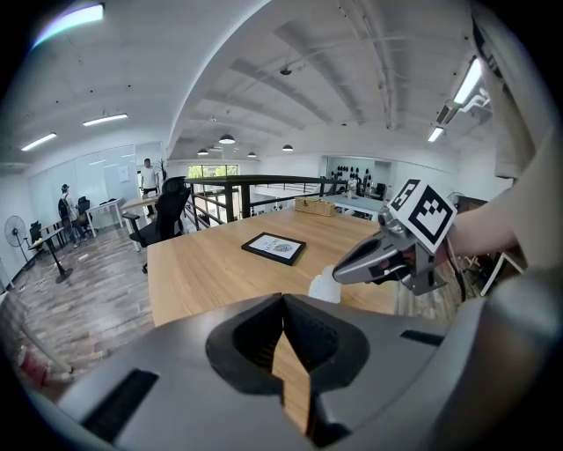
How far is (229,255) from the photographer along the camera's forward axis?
1.460 feet

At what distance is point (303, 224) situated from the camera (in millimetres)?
792

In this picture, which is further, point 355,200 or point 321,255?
point 355,200

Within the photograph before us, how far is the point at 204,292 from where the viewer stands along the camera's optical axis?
29.0 cm

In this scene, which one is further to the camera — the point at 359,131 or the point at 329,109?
the point at 359,131

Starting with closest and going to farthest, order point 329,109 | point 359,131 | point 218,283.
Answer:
point 218,283, point 329,109, point 359,131

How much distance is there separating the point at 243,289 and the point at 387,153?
646.8 centimetres

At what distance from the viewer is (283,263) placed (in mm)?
421

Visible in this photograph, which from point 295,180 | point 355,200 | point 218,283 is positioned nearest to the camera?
point 218,283

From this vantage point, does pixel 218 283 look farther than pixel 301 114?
No

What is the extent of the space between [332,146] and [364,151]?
1443 millimetres

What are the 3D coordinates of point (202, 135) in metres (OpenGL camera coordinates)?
(-3.825, 4.533, -5.216)

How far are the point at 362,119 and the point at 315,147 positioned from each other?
2434 mm

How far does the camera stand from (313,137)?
218.08 inches

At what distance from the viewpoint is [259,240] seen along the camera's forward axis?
1.821 ft

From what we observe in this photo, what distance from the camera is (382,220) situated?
190 mm

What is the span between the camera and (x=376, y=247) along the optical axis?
0.589ft

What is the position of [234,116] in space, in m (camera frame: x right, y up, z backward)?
(-1.909, 4.583, -4.405)

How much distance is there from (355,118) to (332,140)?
1.42 metres

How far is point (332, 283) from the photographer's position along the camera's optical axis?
0.23 meters

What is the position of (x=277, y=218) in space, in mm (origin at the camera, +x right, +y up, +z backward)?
(-21, 62, -882)

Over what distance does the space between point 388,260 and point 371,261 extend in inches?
0.92

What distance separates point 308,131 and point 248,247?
7061 mm
